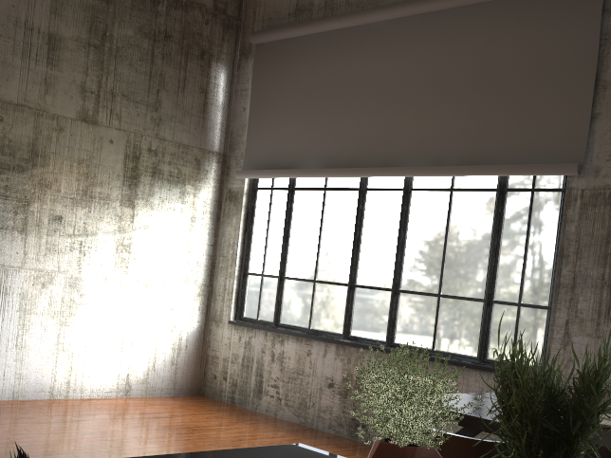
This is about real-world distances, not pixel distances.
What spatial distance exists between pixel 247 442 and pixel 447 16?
14.9 feet

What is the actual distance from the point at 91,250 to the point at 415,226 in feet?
11.8

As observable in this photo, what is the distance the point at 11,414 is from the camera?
313 inches

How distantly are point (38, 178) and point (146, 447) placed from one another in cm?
327

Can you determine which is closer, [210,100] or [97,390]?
[97,390]

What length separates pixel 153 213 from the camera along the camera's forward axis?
9.89 meters

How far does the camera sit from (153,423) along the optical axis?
8.30 m

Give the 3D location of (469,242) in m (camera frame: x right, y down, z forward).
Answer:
(1.56, 0.13, 8.02)

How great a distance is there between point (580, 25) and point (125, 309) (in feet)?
18.5

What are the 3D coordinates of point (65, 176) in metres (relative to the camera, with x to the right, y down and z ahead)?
(-2.57, -0.55, 9.10)

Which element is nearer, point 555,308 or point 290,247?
point 555,308

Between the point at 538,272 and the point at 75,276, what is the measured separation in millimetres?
4910

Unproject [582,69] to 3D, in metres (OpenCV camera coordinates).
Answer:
(2.34, -1.34, 7.27)

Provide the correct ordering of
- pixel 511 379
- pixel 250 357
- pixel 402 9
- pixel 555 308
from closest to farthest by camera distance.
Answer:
1. pixel 511 379
2. pixel 555 308
3. pixel 402 9
4. pixel 250 357

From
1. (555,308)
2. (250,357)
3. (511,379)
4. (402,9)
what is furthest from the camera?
(250,357)

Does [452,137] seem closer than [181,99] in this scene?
Yes

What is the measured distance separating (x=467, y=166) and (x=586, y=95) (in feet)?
3.98

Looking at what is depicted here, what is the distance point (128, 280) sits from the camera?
381 inches

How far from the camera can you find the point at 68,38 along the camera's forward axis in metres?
9.09

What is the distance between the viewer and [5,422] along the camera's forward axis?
24.8 ft

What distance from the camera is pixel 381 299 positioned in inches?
342

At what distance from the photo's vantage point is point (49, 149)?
896cm

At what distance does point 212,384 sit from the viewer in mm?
10320
